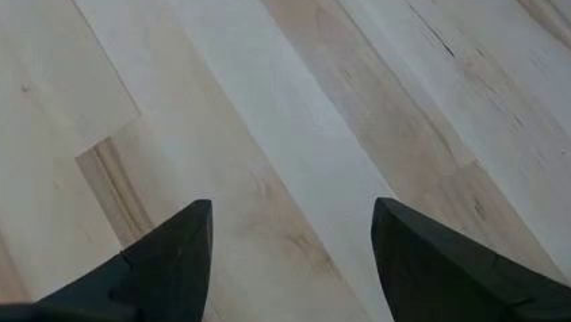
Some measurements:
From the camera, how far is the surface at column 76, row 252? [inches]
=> The depth is 9 inches.
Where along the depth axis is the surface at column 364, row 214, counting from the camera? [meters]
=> That's 0.23 meters.
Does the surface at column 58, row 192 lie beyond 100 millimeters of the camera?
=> yes
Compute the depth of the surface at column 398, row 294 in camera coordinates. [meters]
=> The camera is 0.09 meters from the surface at column 398, row 294.
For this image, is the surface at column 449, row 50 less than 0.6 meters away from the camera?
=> yes
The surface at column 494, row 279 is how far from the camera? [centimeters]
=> Maybe 7 centimeters.
